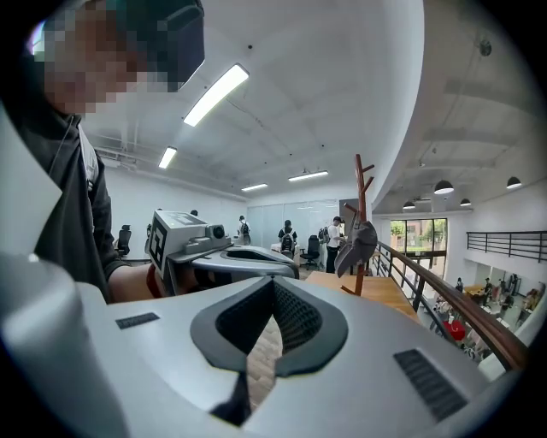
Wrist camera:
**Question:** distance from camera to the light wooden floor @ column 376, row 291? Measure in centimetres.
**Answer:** Around 93 cm

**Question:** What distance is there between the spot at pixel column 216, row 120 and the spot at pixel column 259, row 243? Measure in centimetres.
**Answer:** Around 496 cm

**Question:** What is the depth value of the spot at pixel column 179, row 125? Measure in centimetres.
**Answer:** Around 226 cm

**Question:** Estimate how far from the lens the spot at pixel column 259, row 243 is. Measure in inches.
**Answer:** Around 233 in

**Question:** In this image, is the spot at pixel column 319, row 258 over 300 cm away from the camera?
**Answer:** Yep

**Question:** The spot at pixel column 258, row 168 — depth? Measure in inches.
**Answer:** Around 194 in

